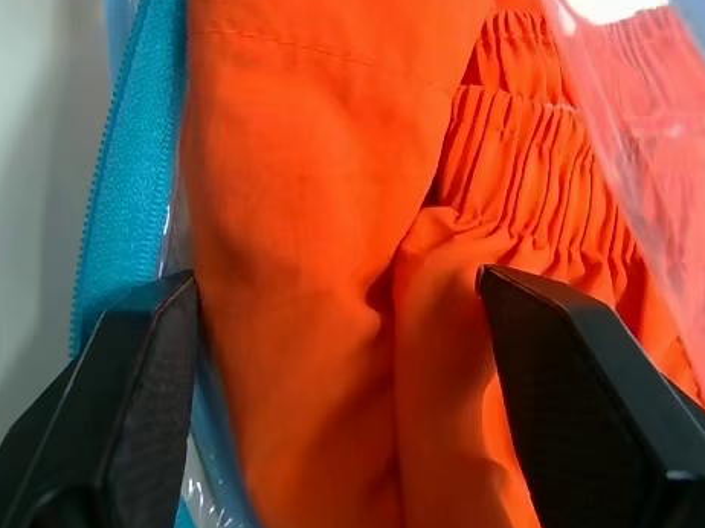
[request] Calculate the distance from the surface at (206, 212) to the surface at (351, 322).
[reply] roughly 2.8 cm
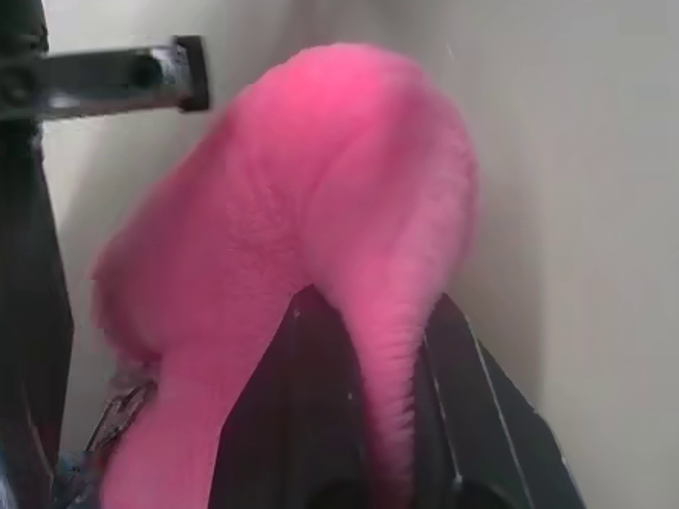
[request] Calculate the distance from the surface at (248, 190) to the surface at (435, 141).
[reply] roughly 3.9 cm
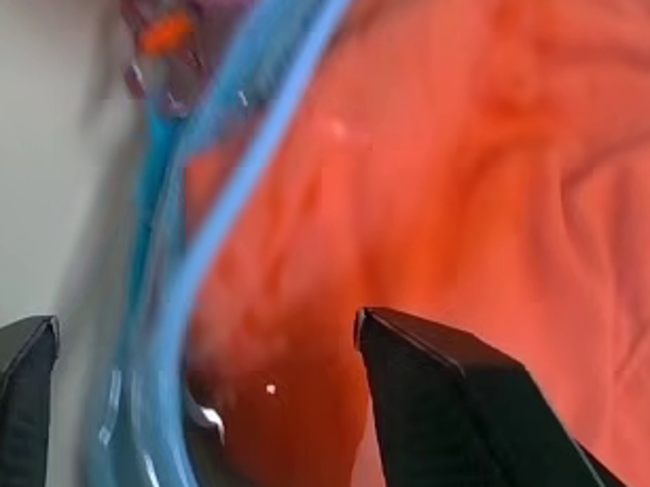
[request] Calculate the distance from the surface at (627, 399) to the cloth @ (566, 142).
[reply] roughly 4.7 cm
